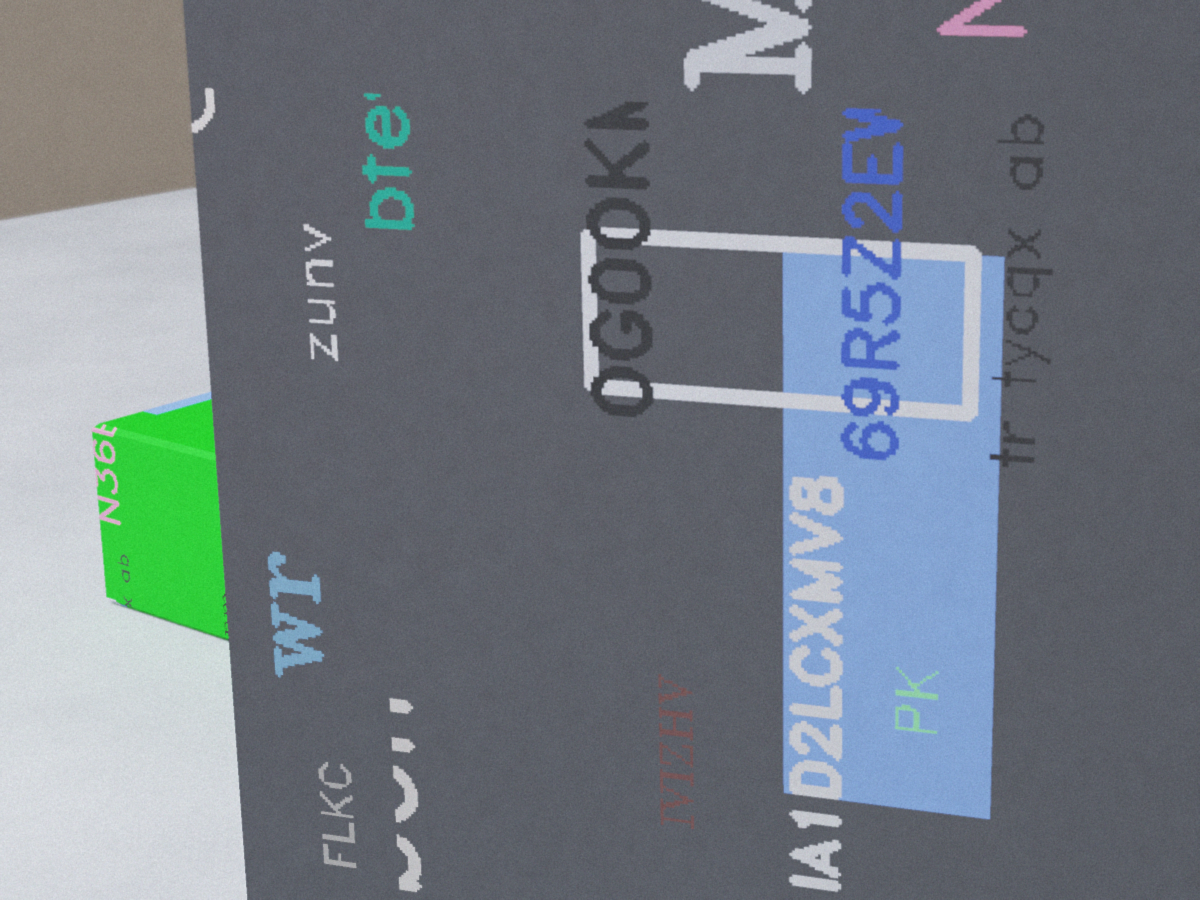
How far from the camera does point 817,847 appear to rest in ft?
0.579

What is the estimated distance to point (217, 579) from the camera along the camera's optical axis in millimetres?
346

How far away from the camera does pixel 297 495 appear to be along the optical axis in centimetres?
18.3

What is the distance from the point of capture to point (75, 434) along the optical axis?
454mm

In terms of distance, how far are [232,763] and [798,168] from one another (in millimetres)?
167

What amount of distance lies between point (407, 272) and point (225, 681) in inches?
6.68

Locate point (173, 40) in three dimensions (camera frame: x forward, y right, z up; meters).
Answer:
(3.769, -0.665, 0.638)

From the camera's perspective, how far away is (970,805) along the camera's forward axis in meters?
0.171

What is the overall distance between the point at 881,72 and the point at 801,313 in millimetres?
17

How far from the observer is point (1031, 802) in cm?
17.0

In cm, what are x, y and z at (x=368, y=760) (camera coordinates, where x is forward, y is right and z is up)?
(18.8, -1.8, -2.4)

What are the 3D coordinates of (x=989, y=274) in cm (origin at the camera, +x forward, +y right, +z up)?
(16.0, 2.6, 1.2)

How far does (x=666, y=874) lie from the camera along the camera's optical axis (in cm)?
18.2

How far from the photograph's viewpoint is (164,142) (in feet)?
12.458

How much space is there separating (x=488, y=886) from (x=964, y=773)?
0.130 feet

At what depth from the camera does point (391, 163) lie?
0.567 ft

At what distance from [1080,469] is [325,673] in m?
0.061
